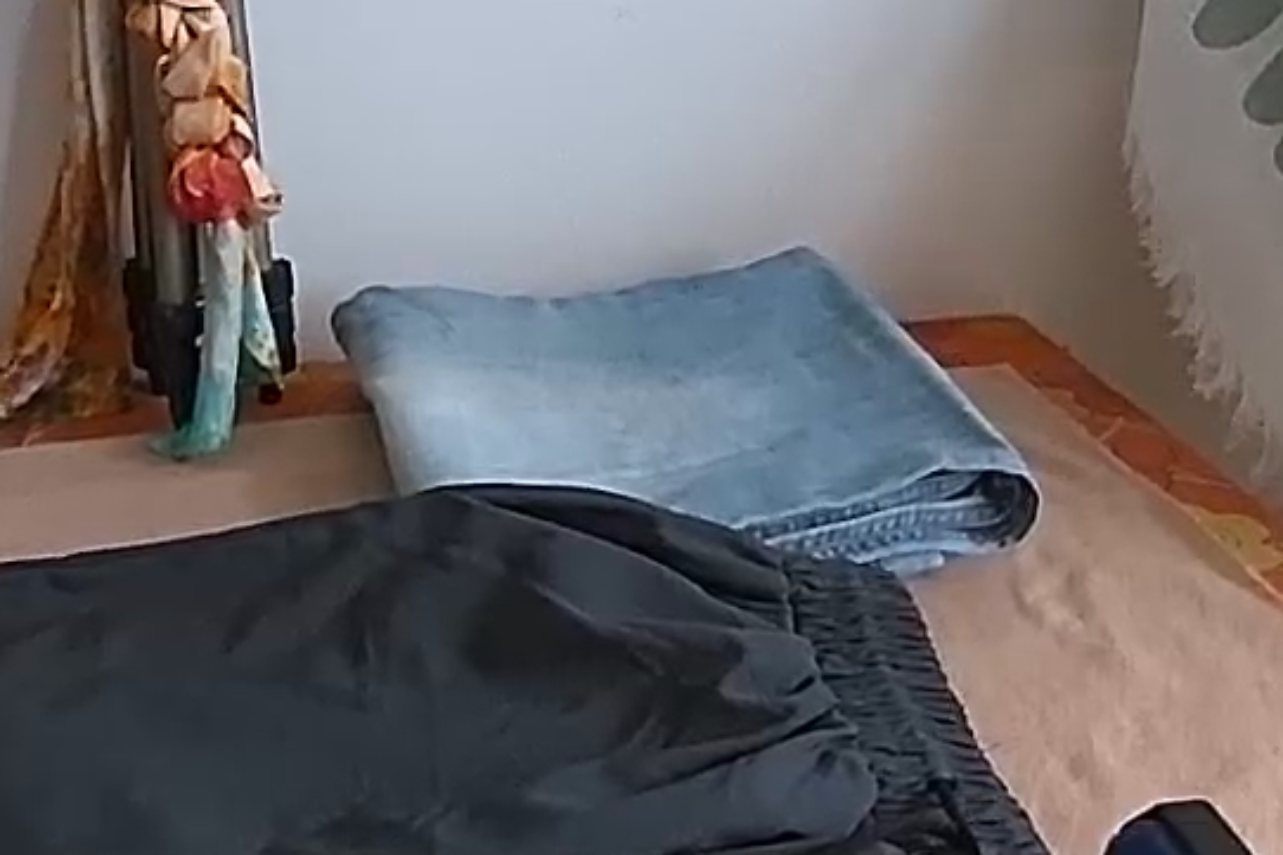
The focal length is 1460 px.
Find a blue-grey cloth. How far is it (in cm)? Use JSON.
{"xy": [770, 403], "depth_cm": 66.2}
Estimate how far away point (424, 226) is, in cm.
78.4
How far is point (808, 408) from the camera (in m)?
0.65
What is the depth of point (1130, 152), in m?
0.80
